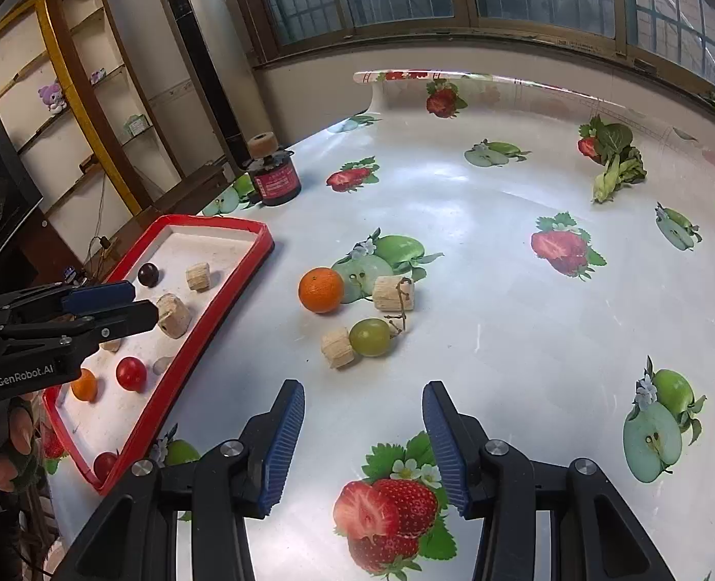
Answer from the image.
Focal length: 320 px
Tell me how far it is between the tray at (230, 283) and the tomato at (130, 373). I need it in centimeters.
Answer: roughly 12.7 cm
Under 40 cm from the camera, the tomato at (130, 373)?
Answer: yep
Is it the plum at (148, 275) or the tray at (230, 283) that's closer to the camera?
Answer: the tray
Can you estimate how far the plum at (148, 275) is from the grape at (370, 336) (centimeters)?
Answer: roughly 28.0 cm
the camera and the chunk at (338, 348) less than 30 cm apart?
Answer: yep
